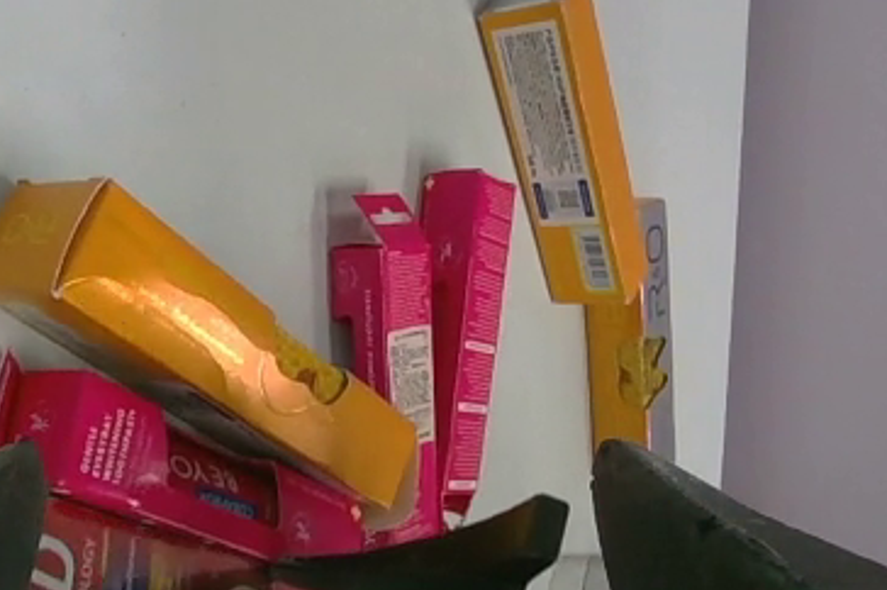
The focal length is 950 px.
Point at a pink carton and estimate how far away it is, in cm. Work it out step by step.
Position in the image: (466, 208)
Edges: (469, 169), (469, 505)
Size in the image = 505 - 169 = 336 px
Physical size ≈ 16.5 cm
Distance from the camera = focal length · physical size / size in the image = 950 · 16.5 / 336 = 46.7 cm
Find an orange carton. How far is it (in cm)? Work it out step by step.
Position in the image: (537, 28)
Edges: (515, 158), (620, 136)
Size in the image = √((620 - 515)² + (158 - 136)²) = 107 px
Physical size ≈ 5.9 cm
Distance from the camera = focal length · physical size / size in the image = 950 · 5.9 / 107 = 52.4 cm
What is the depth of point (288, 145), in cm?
40.6
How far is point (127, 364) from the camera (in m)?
0.306
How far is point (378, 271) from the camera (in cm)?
40.4
